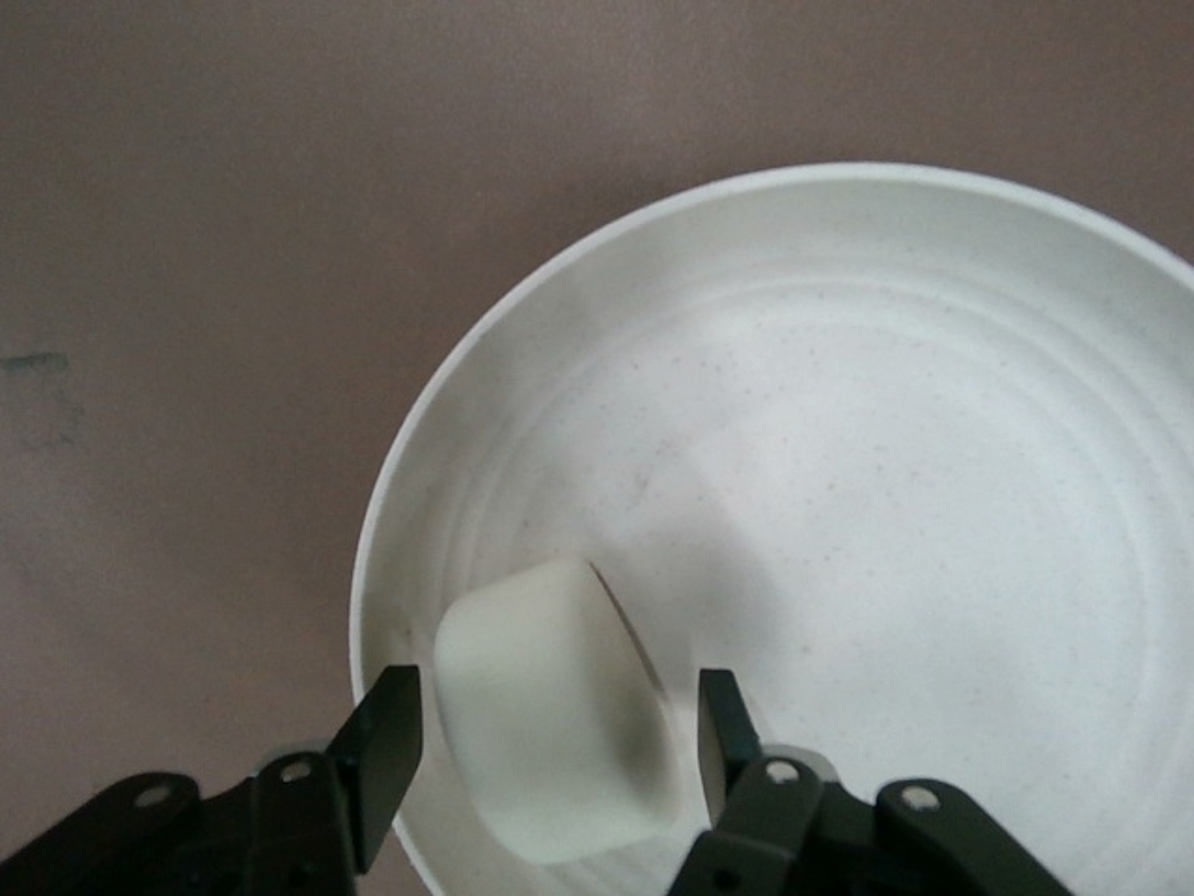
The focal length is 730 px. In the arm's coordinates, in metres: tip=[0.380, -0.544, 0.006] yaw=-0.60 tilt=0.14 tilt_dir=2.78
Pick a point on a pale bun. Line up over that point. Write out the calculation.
Pale bun: pixel (543, 702)
Spot straight below the gripper: (557, 729)
Offset right in the image ≈ 0.003 m
Offset up in the image ≈ 0.018 m
Image right, in the arm's axes = (cos(yaw), sin(yaw)) = (cos(-0.60), sin(-0.60)) = (0.825, -0.565)
Image up, in the arm's axes = (-sin(yaw), cos(yaw)) = (0.565, 0.825)
Move = offset right × image right + offset up × image up = 0.003 × (0.825, -0.565) + 0.018 × (0.565, 0.825) = (0.013, 0.013) m
Goal = tip + move = (0.380, -0.544) + (0.013, 0.013) = (0.393, -0.531) m
Distance to move = √(0.013² + 0.013²) = 0.018 m
Lined up already (within 0.02 m)? 0.018 < 0.02, so yes
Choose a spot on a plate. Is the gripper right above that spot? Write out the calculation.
Plate: pixel (894, 465)
Spot straight below the gripper: (557, 729)
Offset right in the image ≈ 0.073 m
Offset up in the image ≈ 0.060 m
Image right, in the arm's axes = (cos(yaw), sin(yaw)) = (cos(-0.60), sin(-0.60)) = (0.825, -0.565)
Image up, in the arm's axes = (-sin(yaw), cos(yaw)) = (0.565, 0.825)
Move = offset right × image right + offset up × image up = 0.073 × (0.825, -0.565) + 0.060 × (0.565, 0.825) = (0.094, 0.008) m
Goal = tip + move = (0.380, -0.544) + (0.094, 0.008) = (0.474, -0.536) m
Distance to move = √(0.094² + 0.008²) = 0.094 m
Lined up (within 0.02 m)? 0.094 ≥ 0.02, so no
